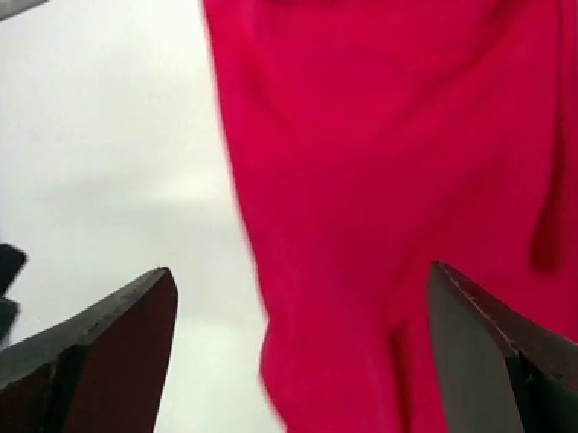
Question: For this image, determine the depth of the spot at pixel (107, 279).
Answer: 58.7 cm

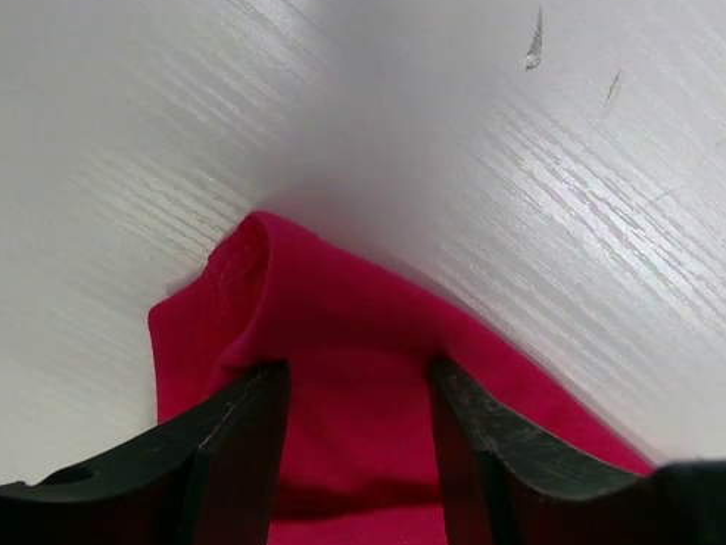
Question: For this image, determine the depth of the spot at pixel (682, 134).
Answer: 12.8 cm

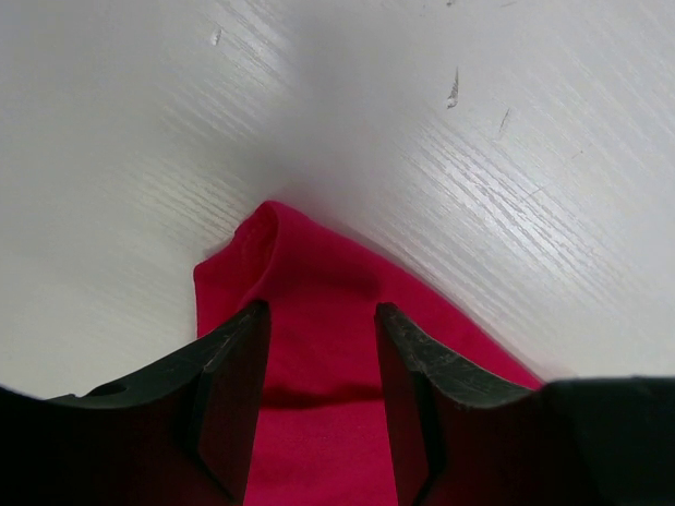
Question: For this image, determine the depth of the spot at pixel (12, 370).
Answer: 17.6 cm

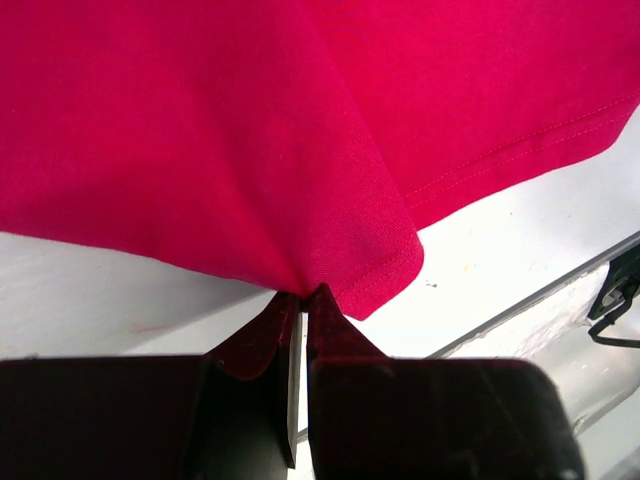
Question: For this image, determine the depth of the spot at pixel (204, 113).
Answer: 10.6 cm

